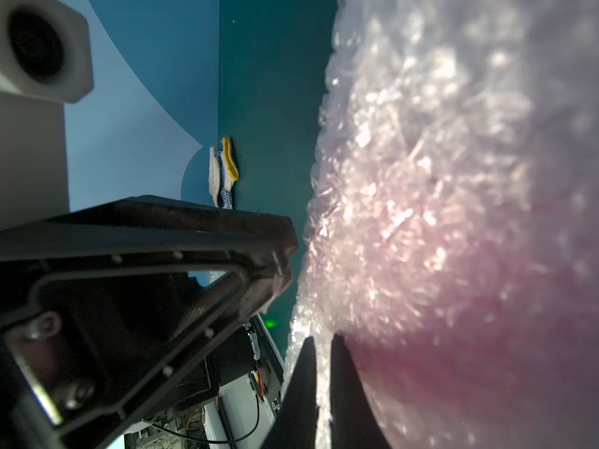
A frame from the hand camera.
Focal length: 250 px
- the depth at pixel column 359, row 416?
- About 6.4 centimeters.
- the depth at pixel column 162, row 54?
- About 41.0 centimeters.
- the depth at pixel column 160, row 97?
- About 43.8 centimeters.
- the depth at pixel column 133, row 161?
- About 47.5 centimeters.
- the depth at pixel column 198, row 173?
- About 52.6 centimeters.
